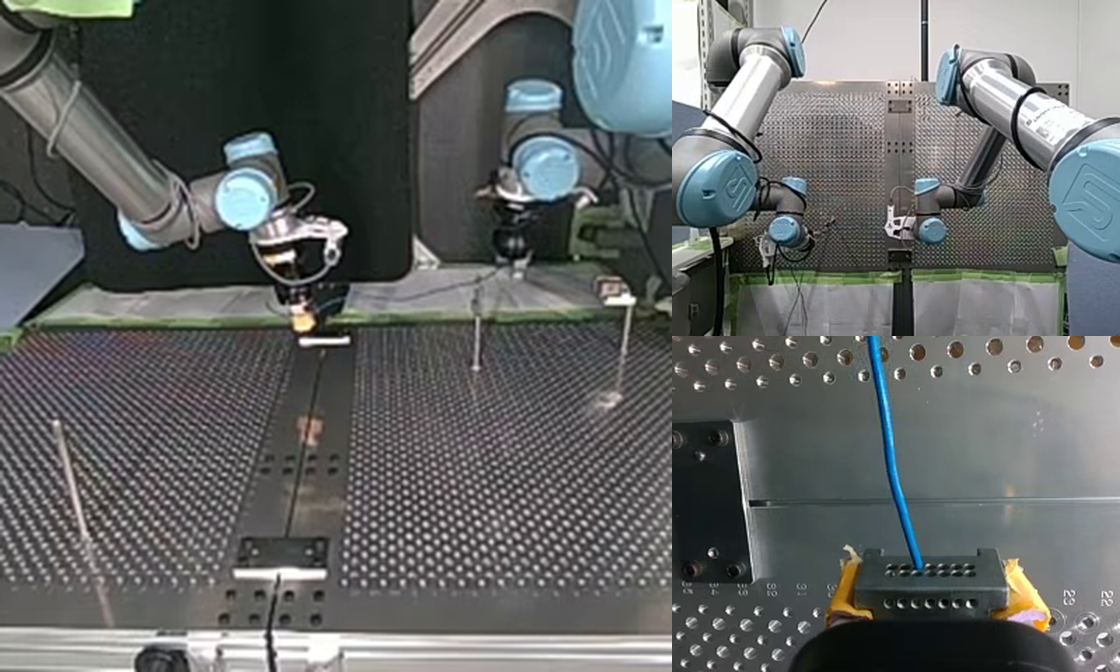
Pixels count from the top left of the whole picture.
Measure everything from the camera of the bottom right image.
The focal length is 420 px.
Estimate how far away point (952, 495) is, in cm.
23.7
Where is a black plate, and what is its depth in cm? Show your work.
Position in the image: (707, 500)
Edge pixels: (695, 421), (716, 580)
Size in pixels = √((716 − 695)² + (580 − 421)²) = 160 px
Actual size ≈ 9.8 cm
Distance from the camera = focal length × actual size ÷ size in pixels = 420 × 9.8 ÷ 160 = 25.7 cm
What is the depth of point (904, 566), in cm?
12.8
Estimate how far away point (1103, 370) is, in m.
0.212
